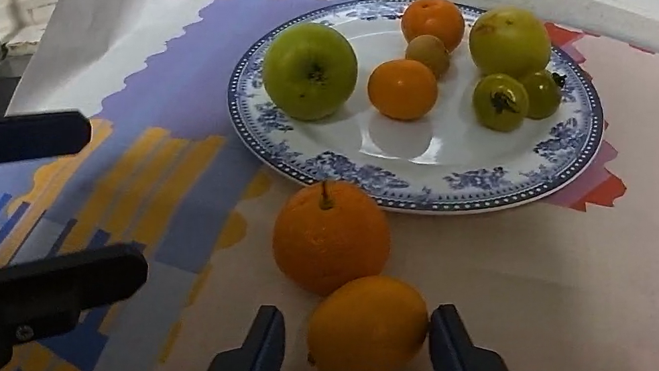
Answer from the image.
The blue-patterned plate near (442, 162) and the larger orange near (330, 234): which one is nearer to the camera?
larger orange
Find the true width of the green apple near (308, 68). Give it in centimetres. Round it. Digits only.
5
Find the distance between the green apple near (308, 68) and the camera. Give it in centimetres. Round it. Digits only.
19
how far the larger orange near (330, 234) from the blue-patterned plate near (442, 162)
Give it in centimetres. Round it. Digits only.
8
